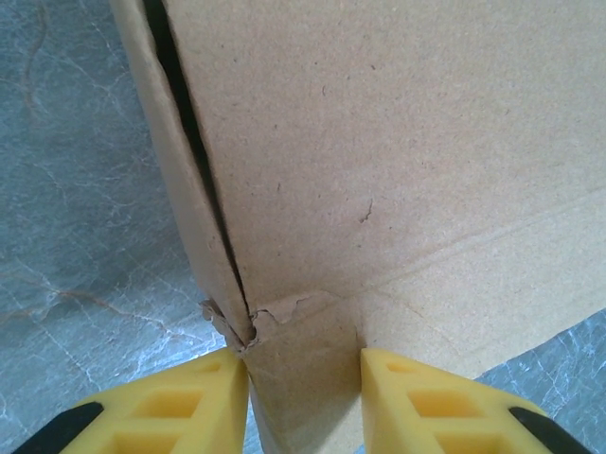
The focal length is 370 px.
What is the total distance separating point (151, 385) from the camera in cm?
7.1

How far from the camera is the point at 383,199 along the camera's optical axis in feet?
0.29

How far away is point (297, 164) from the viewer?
8.0 centimetres

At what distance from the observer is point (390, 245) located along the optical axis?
0.300ft

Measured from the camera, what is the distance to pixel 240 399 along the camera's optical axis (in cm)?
8.2

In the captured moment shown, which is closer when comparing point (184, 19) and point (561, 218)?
point (184, 19)

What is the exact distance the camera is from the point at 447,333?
0.338 ft

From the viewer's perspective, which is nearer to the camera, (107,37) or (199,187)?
(199,187)

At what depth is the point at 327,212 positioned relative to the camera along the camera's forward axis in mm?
84

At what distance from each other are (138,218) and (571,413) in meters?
0.27

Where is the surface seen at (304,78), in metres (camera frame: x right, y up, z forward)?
(0.001, 0.031, 0.077)

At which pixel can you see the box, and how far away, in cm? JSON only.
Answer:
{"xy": [397, 142], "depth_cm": 8.8}

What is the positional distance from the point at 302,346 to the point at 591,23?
4.89 inches

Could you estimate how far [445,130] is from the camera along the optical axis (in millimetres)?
93

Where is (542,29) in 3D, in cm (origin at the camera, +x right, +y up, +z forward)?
(6.7, 5.5, 10.1)

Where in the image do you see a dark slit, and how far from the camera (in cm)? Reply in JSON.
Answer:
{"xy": [195, 138], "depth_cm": 7.5}

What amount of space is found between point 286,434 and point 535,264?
0.09 m

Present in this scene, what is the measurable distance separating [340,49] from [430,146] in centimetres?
3.2

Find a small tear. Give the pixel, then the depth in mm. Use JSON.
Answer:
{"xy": [223, 323], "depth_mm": 88}

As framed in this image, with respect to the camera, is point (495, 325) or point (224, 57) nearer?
point (224, 57)
